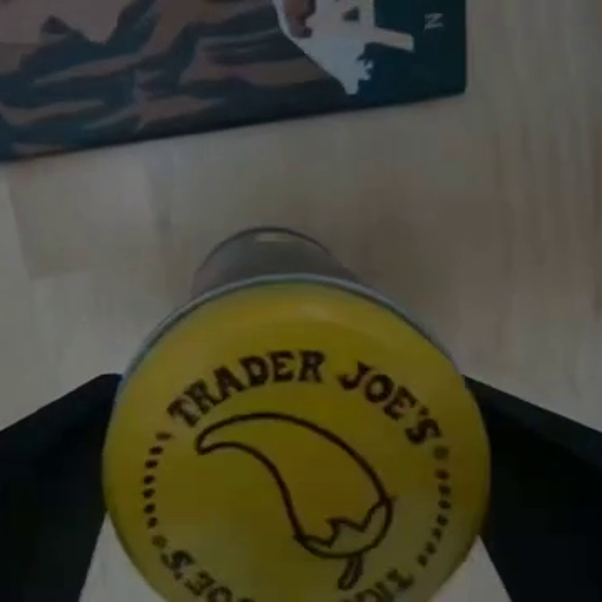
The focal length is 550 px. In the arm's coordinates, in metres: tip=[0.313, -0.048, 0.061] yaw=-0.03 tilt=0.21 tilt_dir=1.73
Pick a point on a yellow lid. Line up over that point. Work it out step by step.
Yellow lid: pixel (296, 443)
Where the gripper would land: (280, 395)
Gap right in the picture ≈ 0.000 m
Gap up in the picture ≈ 0.008 m (measured parallel to the ground, though from here the point appears below the landing spot)
Picture right, in the arm's axes = (cos(yaw), sin(yaw)) = (cos(-0.03), sin(-0.03)) = (1.000, -0.030)
Picture up, in the arm's axes = (-sin(yaw), cos(yaw)) = (0.030, 1.000)
Move = gap right · picture right + gap up · picture up = 0.000 · (1.000, -0.030) + 0.008 · (0.030, 1.000) = (0.000, 0.008) m
Goal = tip + move = (0.313, -0.048) + (0.000, 0.008) = (0.313, -0.040) m
Length of the move = √(0.000² + 0.008²) = 0.008 m
Lined up already (within 0.02 m)? 0.008 < 0.02, so yes
